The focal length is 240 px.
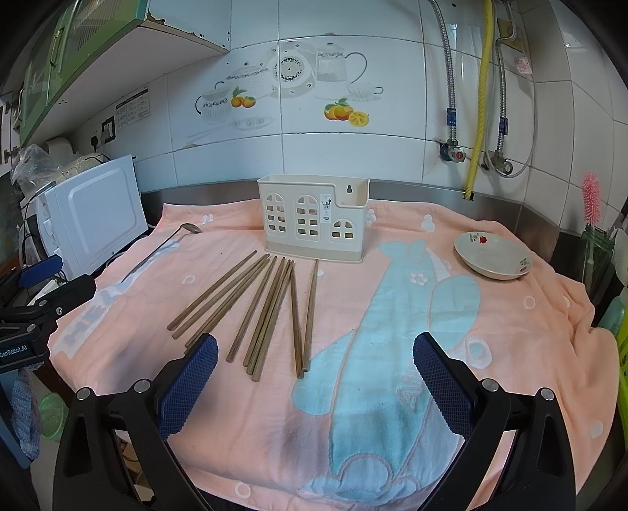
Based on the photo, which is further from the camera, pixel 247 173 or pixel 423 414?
pixel 247 173

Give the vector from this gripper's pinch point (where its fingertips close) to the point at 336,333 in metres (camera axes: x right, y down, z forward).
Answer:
(0.028, 0.045, 0.162)

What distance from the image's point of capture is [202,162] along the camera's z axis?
1.817ft

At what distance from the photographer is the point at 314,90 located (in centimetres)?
42.7

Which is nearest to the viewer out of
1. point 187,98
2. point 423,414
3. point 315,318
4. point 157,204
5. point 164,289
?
point 423,414

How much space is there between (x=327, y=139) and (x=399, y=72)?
0.775 ft

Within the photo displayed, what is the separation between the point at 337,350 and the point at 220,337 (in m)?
0.15

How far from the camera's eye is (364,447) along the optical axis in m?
0.17

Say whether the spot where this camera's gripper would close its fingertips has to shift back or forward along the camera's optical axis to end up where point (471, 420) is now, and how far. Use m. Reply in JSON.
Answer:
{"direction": "back", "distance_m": 0.076}

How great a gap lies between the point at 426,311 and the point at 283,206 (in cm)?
28.7

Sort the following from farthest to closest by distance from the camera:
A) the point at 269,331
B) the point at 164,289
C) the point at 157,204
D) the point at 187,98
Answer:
the point at 157,204
the point at 187,98
the point at 164,289
the point at 269,331

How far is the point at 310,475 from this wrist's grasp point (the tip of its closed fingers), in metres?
0.14

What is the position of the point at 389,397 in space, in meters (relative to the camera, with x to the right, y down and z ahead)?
(0.077, 0.132, 0.211)

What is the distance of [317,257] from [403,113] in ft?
1.22

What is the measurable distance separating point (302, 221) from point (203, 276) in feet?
0.66

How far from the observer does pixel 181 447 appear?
0.16m

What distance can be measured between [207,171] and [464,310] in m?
0.66

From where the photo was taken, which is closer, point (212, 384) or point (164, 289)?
point (212, 384)

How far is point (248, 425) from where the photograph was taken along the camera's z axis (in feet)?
0.62

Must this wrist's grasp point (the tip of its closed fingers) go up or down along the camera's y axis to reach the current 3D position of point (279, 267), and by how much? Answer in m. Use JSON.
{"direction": "up", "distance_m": 0.037}

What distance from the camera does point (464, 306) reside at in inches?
12.35

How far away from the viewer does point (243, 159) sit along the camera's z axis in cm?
53.9

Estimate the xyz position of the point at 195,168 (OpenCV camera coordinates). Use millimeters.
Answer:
(-320, -270, 563)

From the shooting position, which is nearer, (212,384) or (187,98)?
(212,384)

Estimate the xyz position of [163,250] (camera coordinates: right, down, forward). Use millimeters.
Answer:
(-335, -37, 468)

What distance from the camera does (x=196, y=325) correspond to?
303 mm

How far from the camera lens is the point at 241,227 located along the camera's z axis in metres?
0.56
